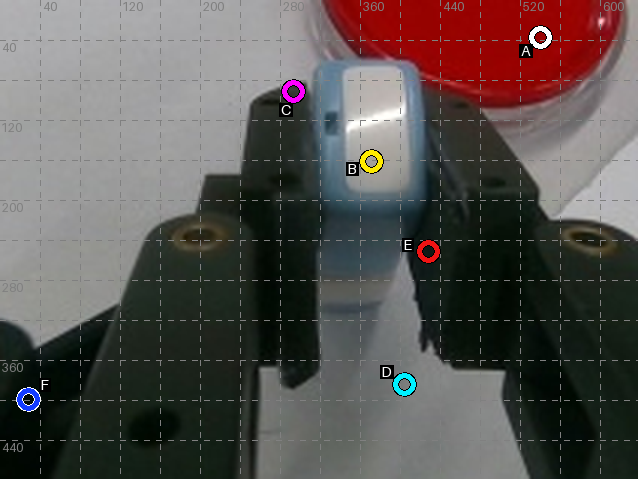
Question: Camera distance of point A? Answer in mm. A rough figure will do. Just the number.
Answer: 154

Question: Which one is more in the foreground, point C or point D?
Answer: point C

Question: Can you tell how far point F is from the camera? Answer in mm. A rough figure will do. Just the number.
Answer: 61

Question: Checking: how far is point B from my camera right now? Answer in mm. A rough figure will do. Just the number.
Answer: 97

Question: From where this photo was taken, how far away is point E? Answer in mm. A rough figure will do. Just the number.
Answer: 97

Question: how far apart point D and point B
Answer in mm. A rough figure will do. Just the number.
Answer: 54

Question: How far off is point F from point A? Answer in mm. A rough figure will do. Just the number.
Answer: 138

